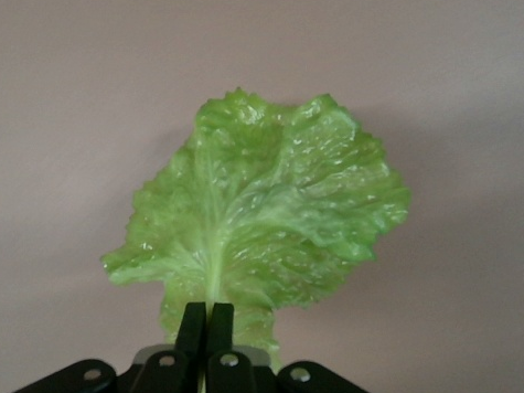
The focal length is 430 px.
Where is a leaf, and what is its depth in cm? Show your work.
Location: (259, 212)
Opposite edges: (160, 322), (349, 114)
Span in pixels = sqrt((349 - 160)^2 + (322 - 114)^2) = 281 px
Physical span: about 12.3 cm
Distance from the camera = focal length * physical span / span in pixels = 430 * 12.3 / 281 = 18.8 cm
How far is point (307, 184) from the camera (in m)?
0.177
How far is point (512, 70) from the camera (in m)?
0.267
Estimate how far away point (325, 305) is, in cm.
28.4
